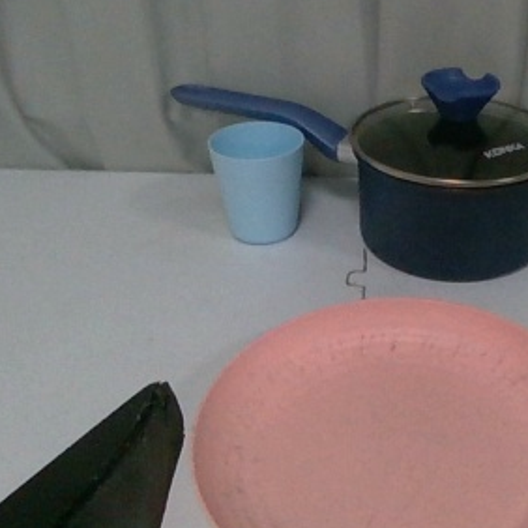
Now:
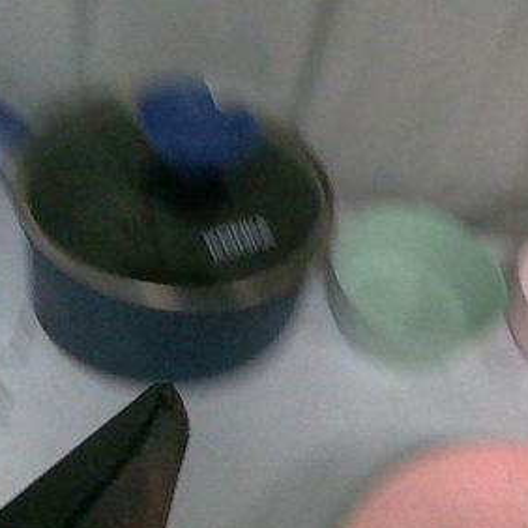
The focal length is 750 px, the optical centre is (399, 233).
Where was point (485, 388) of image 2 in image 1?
out of view
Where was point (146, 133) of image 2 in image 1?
[434, 97]
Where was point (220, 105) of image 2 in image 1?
[472, 77]
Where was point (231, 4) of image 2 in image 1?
[466, 24]
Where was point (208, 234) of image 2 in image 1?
[483, 154]
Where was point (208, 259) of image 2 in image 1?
[487, 165]
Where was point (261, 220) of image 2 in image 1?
[514, 144]
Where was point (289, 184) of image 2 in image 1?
[527, 126]
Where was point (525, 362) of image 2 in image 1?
out of view
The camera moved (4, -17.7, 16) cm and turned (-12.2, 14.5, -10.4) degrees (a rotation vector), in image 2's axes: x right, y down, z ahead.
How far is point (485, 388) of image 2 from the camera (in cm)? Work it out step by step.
Same point in image 1: out of view, so can't triangulate
Depth: about 48.4 cm
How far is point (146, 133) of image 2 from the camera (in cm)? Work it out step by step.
Same point in image 1: (434, 97)
Lens distortion: small
With the camera's turn undone = (434, 97) rotated by (12.2, -14.5, 10.4) degrees = (280, -90)
Parallax in y = -90 - 133 = -223 px
Pixels from centre = -90 - 233 = -323 px
Depth = (focal length * move down - pixels from centre * move ahead) / parallax = (750 * (-17.7) - (-323) * 16) / (-223) = (-13275 - (-5168)) / (-223) = -8107 / (-223) = 36.4 cm
